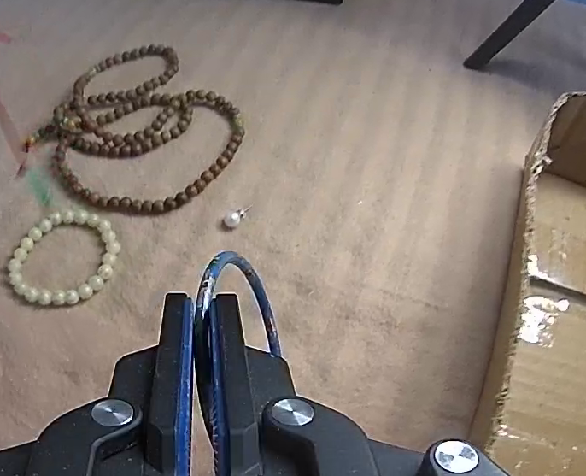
**Question:** If I'm looking through this camera, how far away is the small pearl stud @ (231, 219) (mm)? Leave out the unit.
**Answer:** 272

**Question:** So which is further, the spot at pixel (245, 61) or the spot at pixel (35, 214)?
**Answer:** spot at pixel (245, 61)

**Question:** How far does the camera sit from the tan mat @ (341, 160) (mm)? Leave out the unit.
**Answer:** 301

**Question:** Who's farther from the camera here, the spot at pixel (38, 75) or the spot at pixel (428, 382)?
**Answer:** spot at pixel (38, 75)

